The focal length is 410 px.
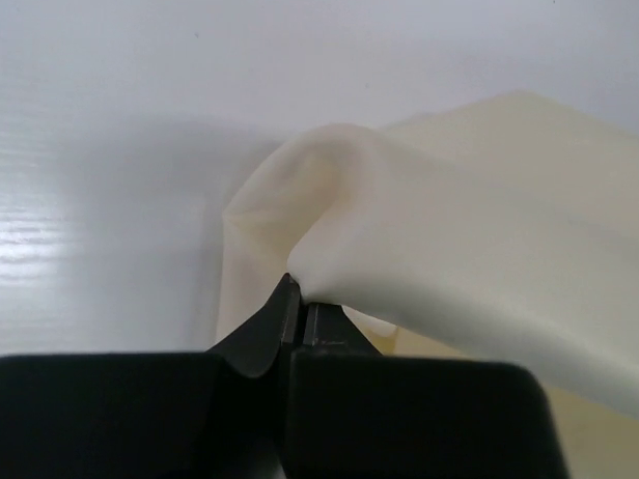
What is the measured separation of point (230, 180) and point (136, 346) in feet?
0.296

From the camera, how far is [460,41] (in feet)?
0.908

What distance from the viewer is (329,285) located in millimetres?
129

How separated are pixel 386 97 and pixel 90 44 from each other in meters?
0.158

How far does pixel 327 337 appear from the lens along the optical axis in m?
0.090

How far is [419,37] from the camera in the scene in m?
0.260

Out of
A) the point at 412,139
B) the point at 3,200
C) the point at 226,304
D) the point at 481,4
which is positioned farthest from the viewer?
the point at 481,4

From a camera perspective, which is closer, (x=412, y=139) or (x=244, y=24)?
(x=244, y=24)

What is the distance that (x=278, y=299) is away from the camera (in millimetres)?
118

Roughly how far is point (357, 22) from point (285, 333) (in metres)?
0.209

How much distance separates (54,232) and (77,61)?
73 millimetres

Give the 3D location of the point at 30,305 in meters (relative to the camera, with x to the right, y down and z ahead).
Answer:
(-0.120, 0.027, 0.168)

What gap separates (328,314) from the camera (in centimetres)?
10.5

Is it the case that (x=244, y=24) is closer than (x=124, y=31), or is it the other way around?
(x=124, y=31)

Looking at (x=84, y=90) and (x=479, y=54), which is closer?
(x=84, y=90)

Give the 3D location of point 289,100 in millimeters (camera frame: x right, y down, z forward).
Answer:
(-16, -75, 219)

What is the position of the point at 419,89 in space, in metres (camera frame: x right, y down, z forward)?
(0.065, -0.097, 0.262)

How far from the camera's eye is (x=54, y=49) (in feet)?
0.551

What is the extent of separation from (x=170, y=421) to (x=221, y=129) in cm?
18.7

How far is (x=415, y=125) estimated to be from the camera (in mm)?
260

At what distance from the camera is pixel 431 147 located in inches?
10.35

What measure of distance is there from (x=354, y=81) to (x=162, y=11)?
0.107 meters

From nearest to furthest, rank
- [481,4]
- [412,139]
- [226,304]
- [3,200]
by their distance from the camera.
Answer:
[3,200], [226,304], [412,139], [481,4]
